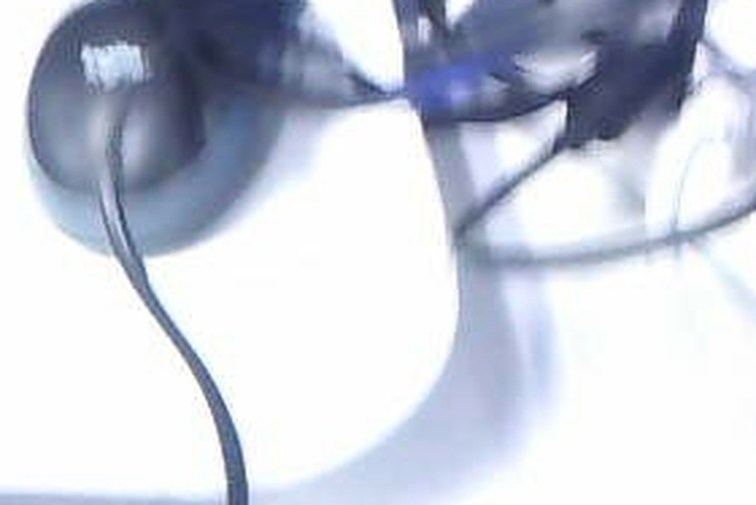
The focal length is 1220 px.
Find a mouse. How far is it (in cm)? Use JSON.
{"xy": [201, 130], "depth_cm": 25.4}
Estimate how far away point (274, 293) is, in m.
0.25
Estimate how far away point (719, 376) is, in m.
0.26
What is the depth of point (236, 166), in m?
0.26
